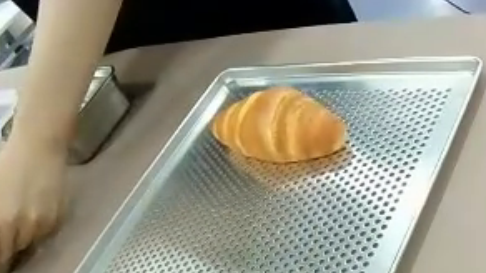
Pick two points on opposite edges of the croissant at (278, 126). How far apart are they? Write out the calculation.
True span ≈ 6.6 cm
Endpoints: (278, 87), (278, 162)
Span in pixels = 162 - 87 = 75 px
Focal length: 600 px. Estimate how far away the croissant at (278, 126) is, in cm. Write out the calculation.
Distance = focal length · true span / span in pixels = 600 · 6.6 / 75 = 52.8 cm
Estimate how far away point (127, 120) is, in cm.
71.4
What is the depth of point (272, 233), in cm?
47.0
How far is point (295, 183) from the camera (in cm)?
49.7
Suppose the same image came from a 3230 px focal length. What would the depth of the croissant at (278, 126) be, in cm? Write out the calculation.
Distance = focal length · true span / span in pixels = 3230 · 6.6 / 75 = 284.2 cm
